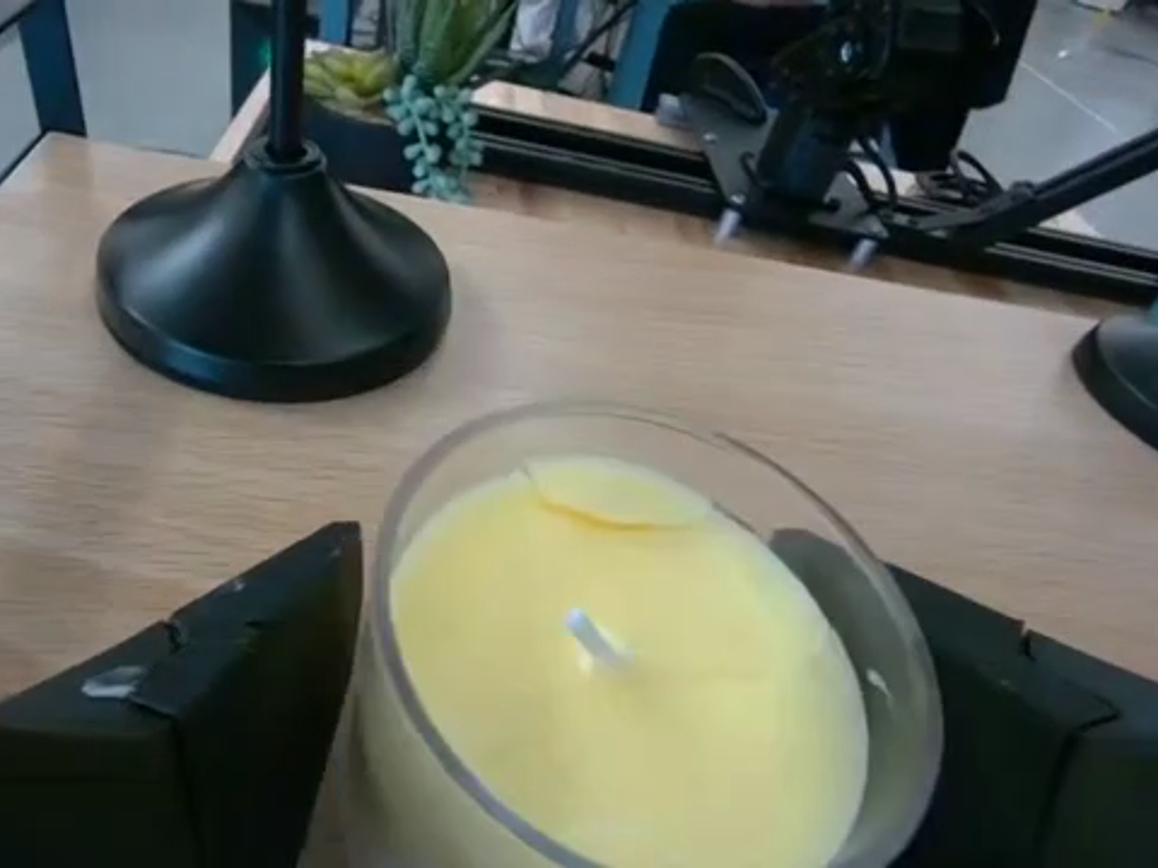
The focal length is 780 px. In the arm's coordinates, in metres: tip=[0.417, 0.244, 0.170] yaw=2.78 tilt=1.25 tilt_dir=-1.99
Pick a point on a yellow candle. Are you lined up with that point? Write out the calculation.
Yellow candle: at (626, 637)
Going straight down, the gripper lands at: (576, 576)
Error right in the picture ≈ 0.000 m
Error up in the picture ≈ -0.025 m
Picture right, in the arm's axes = (cos(yaw), sin(yaw)) = (cos(2.78), sin(2.78)) = (-0.935, 0.354)
Picture up, in the arm's axes = (-sin(yaw), cos(yaw)) = (-0.354, -0.935)
Move = error right × picture right + error up × picture up = 0.000 × (-0.935, 0.354) + (-0.025) × (-0.354, -0.935) = (0.009, 0.023) m
New position = tip + move = (0.417, 0.244) + (0.009, 0.023) = (0.426, 0.267) m
Length of the move = √(0.009² + 0.023²) = 0.025 m
Lined up (within 0.02 m)? 0.025 ≥ 0.02, so no
